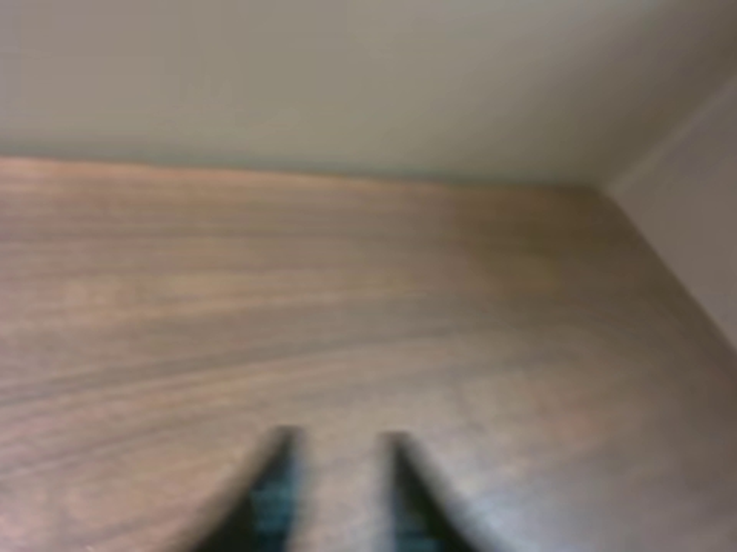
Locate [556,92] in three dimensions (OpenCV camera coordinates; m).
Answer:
(0.249, -0.244, 0.670)

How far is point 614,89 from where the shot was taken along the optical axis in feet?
2.348

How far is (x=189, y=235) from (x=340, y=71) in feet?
0.736

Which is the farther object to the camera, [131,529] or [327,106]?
[327,106]

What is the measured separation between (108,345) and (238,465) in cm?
13.3

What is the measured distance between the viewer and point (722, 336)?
31.69 inches

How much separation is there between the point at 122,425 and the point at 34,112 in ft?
0.918

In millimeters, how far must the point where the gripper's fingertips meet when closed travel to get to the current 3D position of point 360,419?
343

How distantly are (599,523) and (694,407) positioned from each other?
0.280 m

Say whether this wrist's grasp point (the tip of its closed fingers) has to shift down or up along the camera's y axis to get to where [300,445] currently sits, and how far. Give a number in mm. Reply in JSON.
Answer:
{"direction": "down", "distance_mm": 99}

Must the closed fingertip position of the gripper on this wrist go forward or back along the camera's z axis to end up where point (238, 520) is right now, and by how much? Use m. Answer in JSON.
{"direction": "back", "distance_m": 0.035}

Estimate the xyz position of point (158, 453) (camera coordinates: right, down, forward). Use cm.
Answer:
(-14.6, 12.3, 33.8)

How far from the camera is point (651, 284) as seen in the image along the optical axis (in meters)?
0.807

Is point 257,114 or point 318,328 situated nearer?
point 318,328

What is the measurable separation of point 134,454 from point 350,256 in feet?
0.949

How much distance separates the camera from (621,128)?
807mm

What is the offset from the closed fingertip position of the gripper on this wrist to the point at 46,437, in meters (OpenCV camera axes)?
(-0.205, 0.072, 0.218)

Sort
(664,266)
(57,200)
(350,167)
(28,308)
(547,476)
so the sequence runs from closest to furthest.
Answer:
(28,308)
(57,200)
(547,476)
(350,167)
(664,266)

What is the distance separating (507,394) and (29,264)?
452 mm

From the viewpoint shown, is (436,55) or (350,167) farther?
(350,167)

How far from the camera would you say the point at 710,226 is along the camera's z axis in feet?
2.747

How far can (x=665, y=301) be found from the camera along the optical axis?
0.792 m

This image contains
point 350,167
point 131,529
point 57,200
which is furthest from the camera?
point 350,167

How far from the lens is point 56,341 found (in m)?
0.351

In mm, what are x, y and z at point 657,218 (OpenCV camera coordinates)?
(513, -102, 901)

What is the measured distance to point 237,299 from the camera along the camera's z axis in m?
0.442

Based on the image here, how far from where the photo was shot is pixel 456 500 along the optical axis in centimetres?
42.0
